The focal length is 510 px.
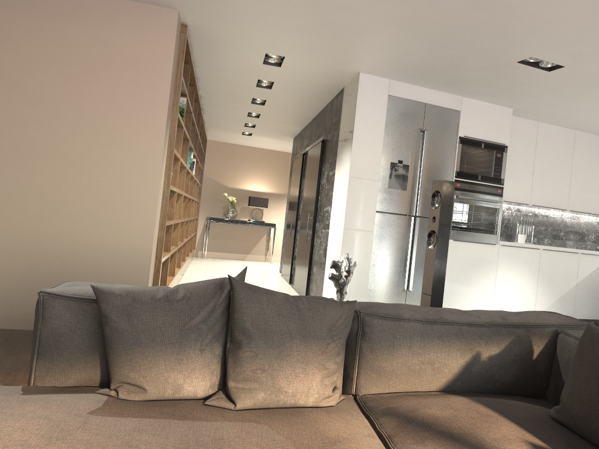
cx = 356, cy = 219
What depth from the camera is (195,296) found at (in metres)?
1.63

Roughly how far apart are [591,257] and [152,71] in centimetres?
532

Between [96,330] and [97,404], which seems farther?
[96,330]

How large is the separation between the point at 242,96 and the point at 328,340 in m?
5.46

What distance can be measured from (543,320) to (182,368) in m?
1.43

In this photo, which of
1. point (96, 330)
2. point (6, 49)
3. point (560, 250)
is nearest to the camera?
point (96, 330)

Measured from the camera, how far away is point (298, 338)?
1.61 metres

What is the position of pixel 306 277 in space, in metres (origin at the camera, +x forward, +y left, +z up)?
(6.48, 0.63, -0.73)

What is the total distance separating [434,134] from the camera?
5.40 meters

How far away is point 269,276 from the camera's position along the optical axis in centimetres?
871

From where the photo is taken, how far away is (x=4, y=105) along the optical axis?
366 centimetres

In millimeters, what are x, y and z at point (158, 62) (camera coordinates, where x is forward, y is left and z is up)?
(3915, 1500, 1192)

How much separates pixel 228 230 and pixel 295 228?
12.3ft

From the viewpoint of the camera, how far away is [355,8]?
3.58 metres

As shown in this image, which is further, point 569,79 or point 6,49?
point 569,79

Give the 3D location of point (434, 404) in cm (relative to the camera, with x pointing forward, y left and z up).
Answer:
(171, -26, -61)

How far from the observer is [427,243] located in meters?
2.64

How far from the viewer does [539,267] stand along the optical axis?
602 cm

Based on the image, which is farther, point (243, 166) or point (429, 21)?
point (243, 166)

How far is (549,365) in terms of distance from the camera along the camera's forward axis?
80.3 inches

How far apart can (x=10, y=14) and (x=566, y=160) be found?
588 cm

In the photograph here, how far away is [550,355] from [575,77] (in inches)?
129

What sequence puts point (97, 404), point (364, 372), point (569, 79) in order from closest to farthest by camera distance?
1. point (97, 404)
2. point (364, 372)
3. point (569, 79)
